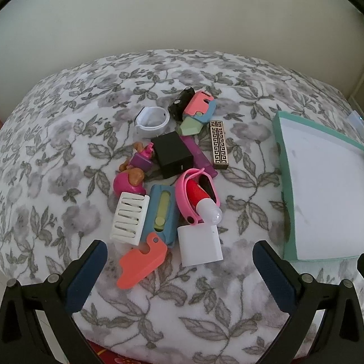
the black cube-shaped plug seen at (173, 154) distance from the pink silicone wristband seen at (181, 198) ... 6.3 cm
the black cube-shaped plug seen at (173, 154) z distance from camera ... 20.8 cm
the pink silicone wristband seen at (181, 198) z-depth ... 17.1 cm
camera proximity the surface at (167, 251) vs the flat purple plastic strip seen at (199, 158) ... the surface at (167, 251)
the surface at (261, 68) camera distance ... 37.0 cm
